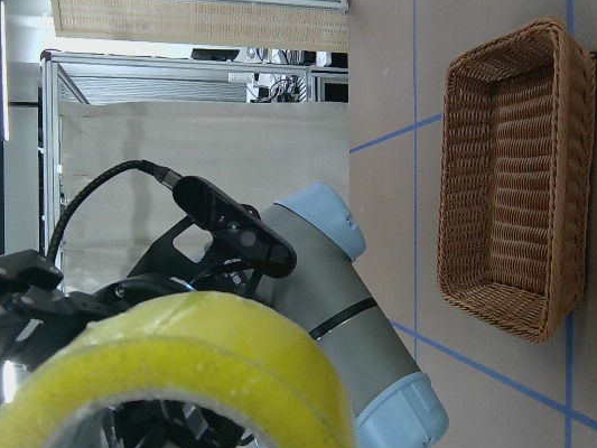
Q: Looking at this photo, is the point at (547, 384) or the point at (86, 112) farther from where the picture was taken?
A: Of the two, the point at (547, 384) and the point at (86, 112), the farther is the point at (86, 112).
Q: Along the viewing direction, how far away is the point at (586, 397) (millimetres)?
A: The estimated depth of the point at (586, 397) from the camera is 581 millimetres.
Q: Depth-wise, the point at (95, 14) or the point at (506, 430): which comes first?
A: Of the point at (95, 14) and the point at (506, 430), the camera is closer to the point at (506, 430).
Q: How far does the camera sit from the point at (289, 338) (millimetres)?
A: Judging by eye, the point at (289, 338) is 134 millimetres from the camera.
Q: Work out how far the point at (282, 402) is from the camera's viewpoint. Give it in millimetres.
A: Looking through the camera, the point at (282, 402) is about 111 millimetres away.
